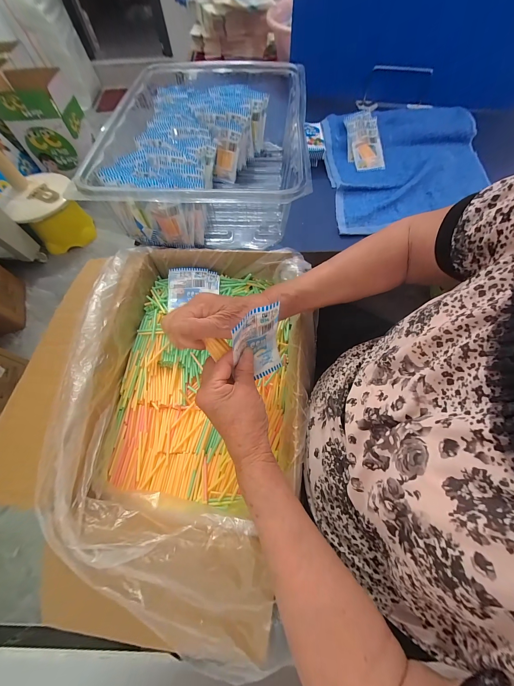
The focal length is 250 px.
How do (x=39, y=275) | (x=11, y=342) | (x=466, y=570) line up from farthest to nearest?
(x=39, y=275)
(x=11, y=342)
(x=466, y=570)

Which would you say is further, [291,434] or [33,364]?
[33,364]

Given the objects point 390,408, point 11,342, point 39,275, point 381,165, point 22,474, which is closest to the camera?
point 390,408

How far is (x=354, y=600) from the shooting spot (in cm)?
19.7

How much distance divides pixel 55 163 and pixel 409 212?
2.002 metres

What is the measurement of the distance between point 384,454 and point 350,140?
26.90 inches

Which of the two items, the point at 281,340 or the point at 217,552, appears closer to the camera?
the point at 217,552

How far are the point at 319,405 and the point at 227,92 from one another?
696 mm

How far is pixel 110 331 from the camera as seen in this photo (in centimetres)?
35.2

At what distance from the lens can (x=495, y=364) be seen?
165 millimetres

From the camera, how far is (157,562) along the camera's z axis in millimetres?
242

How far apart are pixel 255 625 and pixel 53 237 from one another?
172.4cm

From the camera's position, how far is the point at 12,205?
115.6 cm

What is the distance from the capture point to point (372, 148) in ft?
1.905

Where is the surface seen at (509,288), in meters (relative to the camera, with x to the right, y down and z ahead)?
(0.175, -0.038, 0.175)

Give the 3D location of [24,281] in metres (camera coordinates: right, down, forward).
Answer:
(-1.212, -0.319, 1.318)

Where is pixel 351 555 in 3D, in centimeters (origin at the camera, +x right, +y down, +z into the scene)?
(9.8, 22.0, 26.2)

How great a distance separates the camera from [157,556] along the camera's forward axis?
0.241 metres

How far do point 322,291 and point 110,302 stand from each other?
0.299 meters

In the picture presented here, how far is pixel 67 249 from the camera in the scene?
4.620 feet

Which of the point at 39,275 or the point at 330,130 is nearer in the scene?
the point at 330,130

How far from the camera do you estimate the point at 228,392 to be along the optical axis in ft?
0.868

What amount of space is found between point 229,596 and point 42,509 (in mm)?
212
